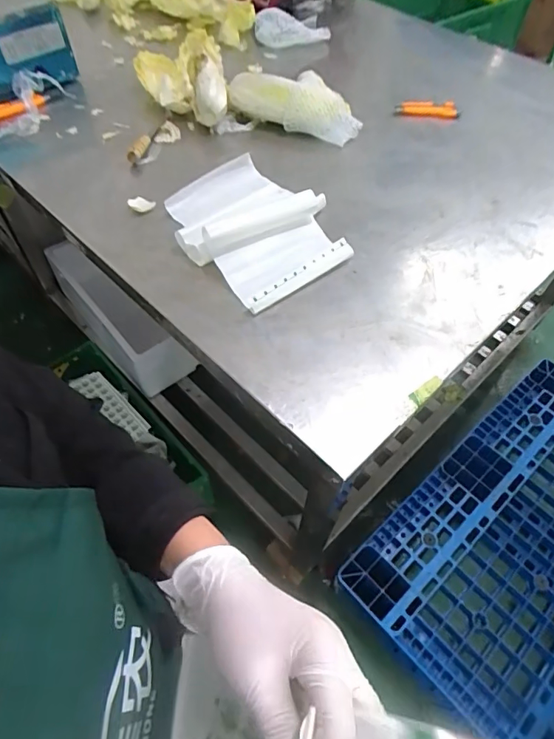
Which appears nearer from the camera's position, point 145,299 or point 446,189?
point 145,299

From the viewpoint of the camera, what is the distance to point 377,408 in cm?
64.6

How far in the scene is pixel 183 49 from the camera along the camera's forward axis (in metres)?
1.24

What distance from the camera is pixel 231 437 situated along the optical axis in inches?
52.68

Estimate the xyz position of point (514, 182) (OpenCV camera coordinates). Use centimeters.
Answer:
(47.5, -37.4, 94.2)

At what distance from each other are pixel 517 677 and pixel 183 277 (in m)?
1.11

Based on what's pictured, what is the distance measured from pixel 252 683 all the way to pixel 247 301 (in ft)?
1.88

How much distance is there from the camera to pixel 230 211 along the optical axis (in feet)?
2.66

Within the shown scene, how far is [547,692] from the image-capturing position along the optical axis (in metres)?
1.03

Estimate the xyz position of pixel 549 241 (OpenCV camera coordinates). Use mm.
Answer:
(484, -228, 837)

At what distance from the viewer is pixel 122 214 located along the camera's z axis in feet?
3.01

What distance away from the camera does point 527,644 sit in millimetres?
1090

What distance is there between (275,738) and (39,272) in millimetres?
1726

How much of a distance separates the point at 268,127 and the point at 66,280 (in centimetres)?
88.0

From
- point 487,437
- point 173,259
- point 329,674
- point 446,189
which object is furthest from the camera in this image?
point 487,437

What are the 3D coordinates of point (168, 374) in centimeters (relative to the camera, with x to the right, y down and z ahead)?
(-30.5, 1.4, 132.7)

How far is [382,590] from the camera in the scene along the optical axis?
1134 millimetres

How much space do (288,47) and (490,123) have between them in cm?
62.8

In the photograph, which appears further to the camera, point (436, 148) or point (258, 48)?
point (258, 48)

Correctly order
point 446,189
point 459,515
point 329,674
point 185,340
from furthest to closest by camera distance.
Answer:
point 459,515
point 446,189
point 185,340
point 329,674

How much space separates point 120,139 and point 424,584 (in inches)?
50.11

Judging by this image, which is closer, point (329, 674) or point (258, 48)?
point (329, 674)

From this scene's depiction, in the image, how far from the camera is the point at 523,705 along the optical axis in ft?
3.33
